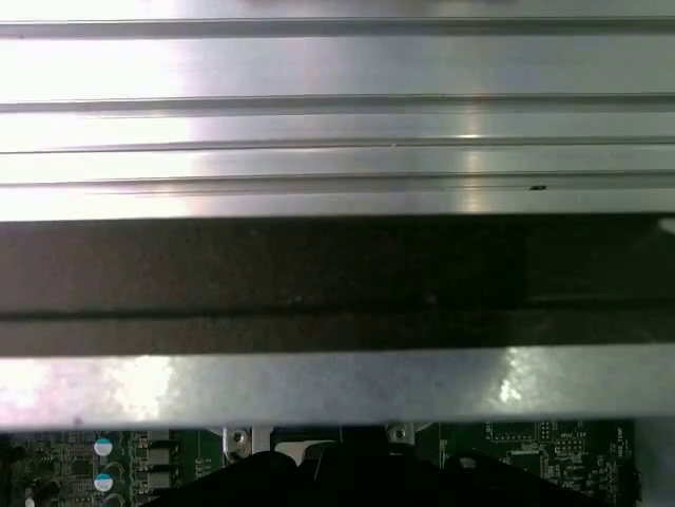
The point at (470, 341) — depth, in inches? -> 1.4 inches
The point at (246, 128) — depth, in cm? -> 21.3 centimeters
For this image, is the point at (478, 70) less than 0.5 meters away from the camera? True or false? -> true
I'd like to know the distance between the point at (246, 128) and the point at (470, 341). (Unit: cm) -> 19.9 centimeters
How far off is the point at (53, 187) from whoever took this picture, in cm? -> 21.5 centimeters
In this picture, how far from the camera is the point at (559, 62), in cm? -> 21.4 centimeters
